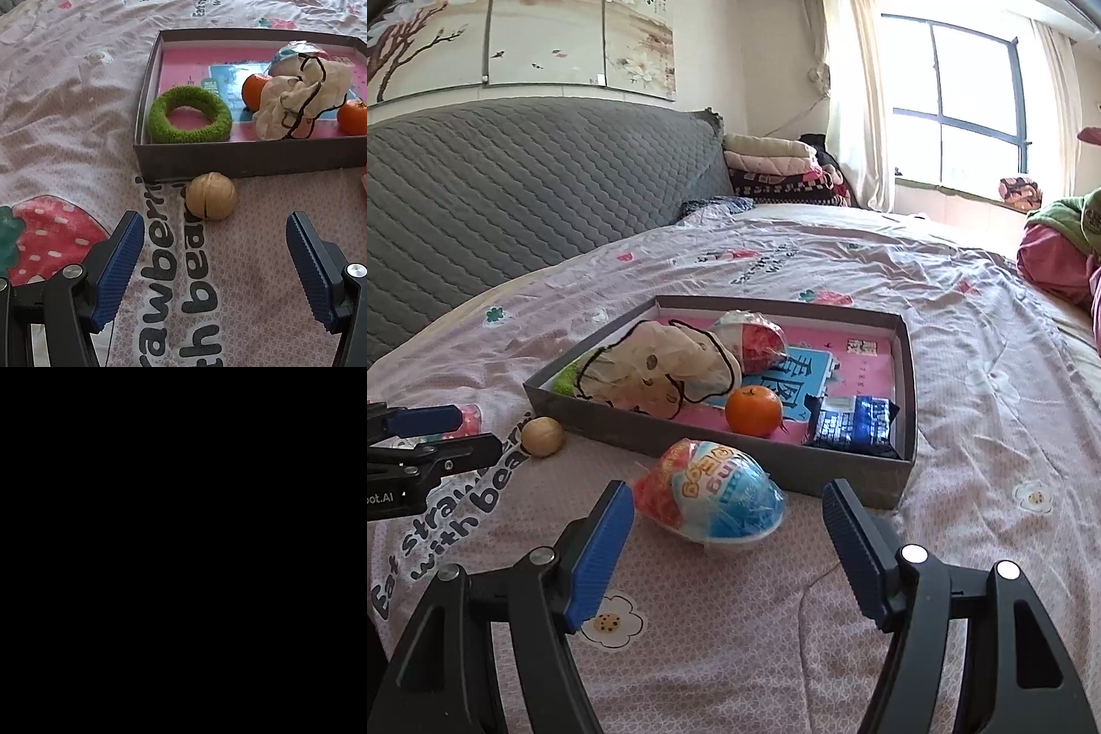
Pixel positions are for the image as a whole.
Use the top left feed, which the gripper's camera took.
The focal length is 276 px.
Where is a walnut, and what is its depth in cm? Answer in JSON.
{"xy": [212, 196], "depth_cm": 16.8}
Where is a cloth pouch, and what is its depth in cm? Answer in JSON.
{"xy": [305, 97], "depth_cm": 16.2}
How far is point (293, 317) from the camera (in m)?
0.135
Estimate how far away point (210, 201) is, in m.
0.168
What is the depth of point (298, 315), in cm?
13.6
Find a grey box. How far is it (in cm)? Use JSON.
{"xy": [267, 158], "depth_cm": 19.9}
